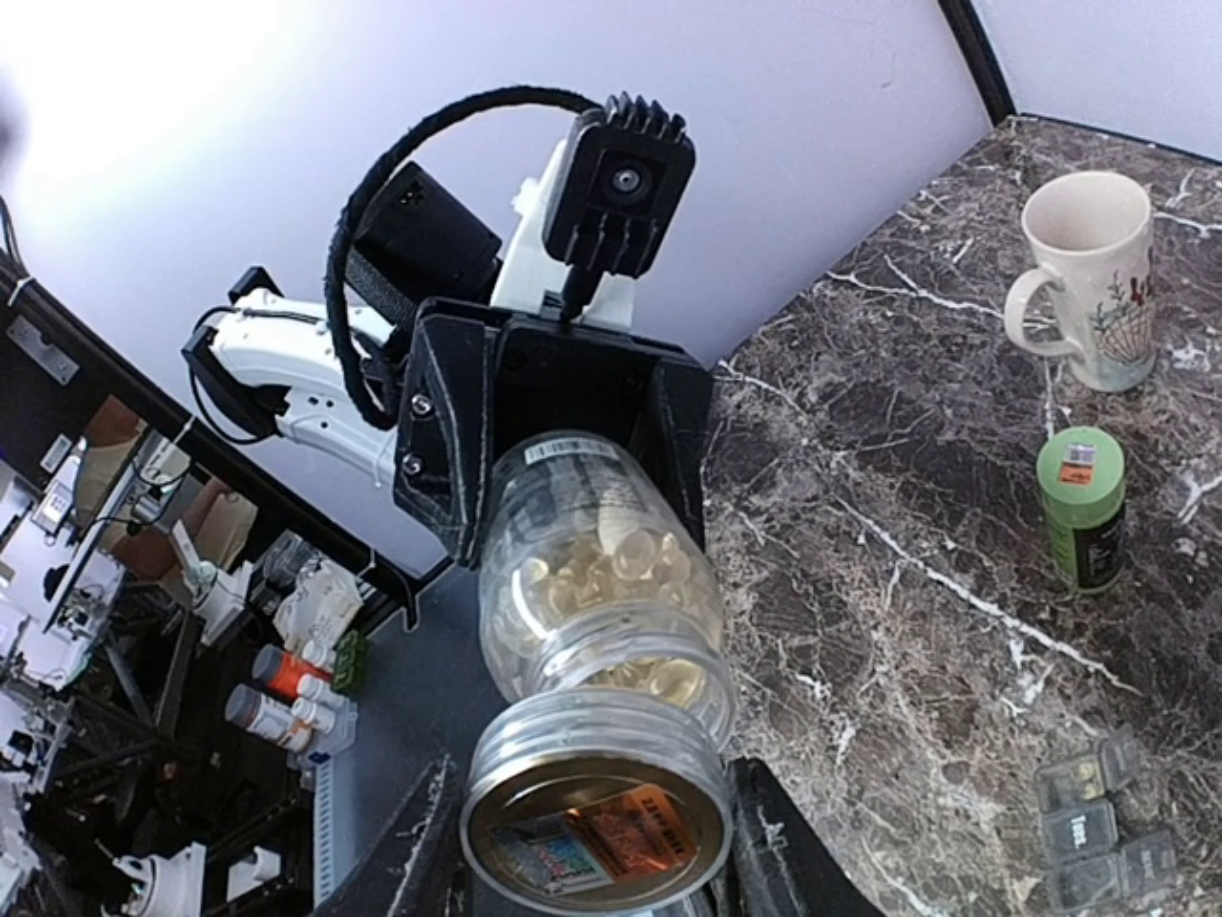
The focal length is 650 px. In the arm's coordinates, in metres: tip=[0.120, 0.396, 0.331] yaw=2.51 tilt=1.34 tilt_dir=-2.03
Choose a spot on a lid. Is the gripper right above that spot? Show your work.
Lid: at (596, 812)
Going straight down, the gripper lands at: (595, 791)
Error right in the picture ≈ 0.008 m
Error up in the picture ≈ -0.008 m
Picture right, in the arm's axes = (cos(yaw), sin(yaw)) = (cos(2.51), sin(2.51)) = (-0.807, 0.590)
Picture up, in the arm's axes = (-sin(yaw), cos(yaw)) = (-0.590, -0.807)
Move = error right × picture right + error up × picture up = 0.008 × (-0.807, 0.590) + (-0.008) × (-0.590, -0.807) = (-0.002, 0.011) m
Target = tip + move = (0.120, 0.396) + (-0.002, 0.011) = (0.118, 0.407) m
Length of the move = √((-0.002)² + 0.011²) = 0.011 m
Lined up (within 0.02 m)? 0.011 < 0.02, so yes
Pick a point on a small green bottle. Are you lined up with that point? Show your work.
Small green bottle: at (1079, 467)
Going straight down, the gripper lands at: (595, 791)
Error right in the picture ≈ 0.149 m
Error up in the picture ≈ 0.165 m
Picture right, in the arm's axes = (cos(yaw), sin(yaw)) = (cos(2.51), sin(2.51)) = (-0.807, 0.590)
Picture up, in the arm's axes = (-sin(yaw), cos(yaw)) = (-0.590, -0.807)
Move = error right × picture right + error up × picture up = 0.149 × (-0.807, 0.590) + 0.165 × (-0.590, -0.807) = (-0.218, -0.045) m
Target = tip + move = (0.120, 0.396) + (-0.218, -0.045) = (-0.098, 0.351) m
Length of the move = √((-0.218)² + (-0.045)²) = 0.223 m
Lined up (within 0.02 m)? 0.223 ≥ 0.02, so no
